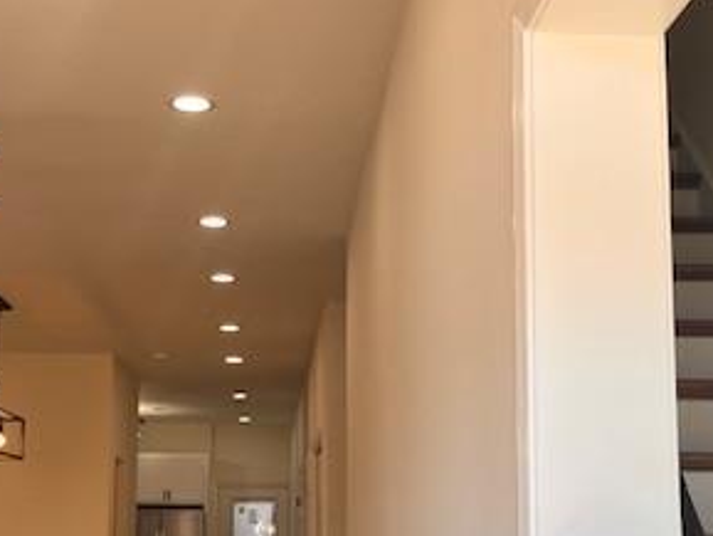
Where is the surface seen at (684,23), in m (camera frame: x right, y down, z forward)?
(1.22, -0.90, 4.37)

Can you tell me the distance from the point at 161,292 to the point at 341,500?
165 cm

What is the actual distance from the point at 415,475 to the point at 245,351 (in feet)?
19.2

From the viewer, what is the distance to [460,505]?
212 cm

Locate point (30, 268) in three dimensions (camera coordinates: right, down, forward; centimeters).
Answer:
(-175, 0, 590)

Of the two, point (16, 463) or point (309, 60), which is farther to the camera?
point (16, 463)

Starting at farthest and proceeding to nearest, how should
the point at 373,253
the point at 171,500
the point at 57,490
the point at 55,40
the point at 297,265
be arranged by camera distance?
the point at 171,500 → the point at 57,490 → the point at 297,265 → the point at 373,253 → the point at 55,40

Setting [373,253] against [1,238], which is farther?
[1,238]

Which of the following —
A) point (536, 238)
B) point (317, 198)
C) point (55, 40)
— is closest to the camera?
point (536, 238)

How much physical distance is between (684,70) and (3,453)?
5479 millimetres

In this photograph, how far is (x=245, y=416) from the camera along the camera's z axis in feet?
43.0

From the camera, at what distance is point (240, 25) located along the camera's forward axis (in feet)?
10.7

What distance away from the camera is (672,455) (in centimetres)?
153

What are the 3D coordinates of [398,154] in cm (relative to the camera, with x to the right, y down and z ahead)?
(12, -32, 328)

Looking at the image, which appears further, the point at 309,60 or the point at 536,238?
the point at 309,60

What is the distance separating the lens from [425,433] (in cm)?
259

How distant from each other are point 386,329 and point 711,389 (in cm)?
98

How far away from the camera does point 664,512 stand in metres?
1.51

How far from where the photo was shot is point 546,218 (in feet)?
5.16

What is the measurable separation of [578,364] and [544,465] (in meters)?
0.15

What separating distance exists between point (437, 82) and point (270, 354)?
6.27m

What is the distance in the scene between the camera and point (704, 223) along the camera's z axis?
396 cm

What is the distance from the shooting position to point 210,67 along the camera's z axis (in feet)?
11.6
